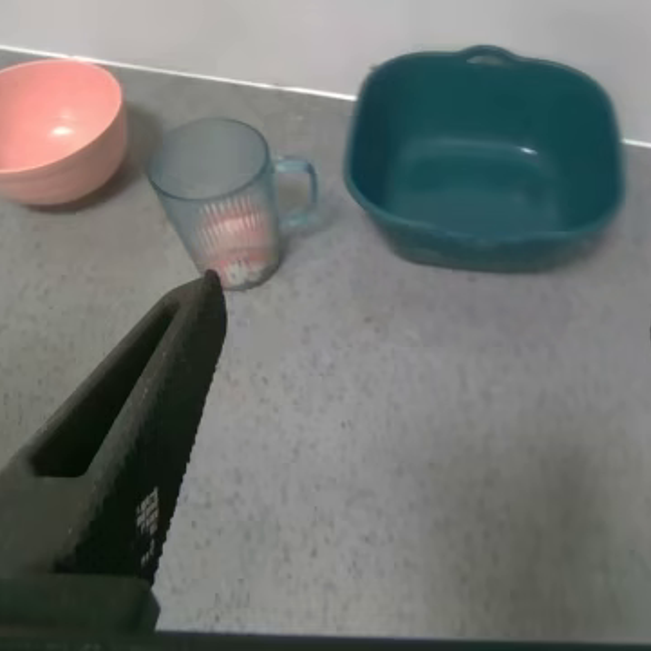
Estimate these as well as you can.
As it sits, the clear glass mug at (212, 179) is 10.8 centimetres tall.
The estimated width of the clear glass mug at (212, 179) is 10.7 centimetres.
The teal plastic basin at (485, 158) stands 8.1 centimetres high.
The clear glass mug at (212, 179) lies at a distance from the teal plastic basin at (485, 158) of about 25.6 centimetres.
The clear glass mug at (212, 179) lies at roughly 43.1 centimetres from the camera.
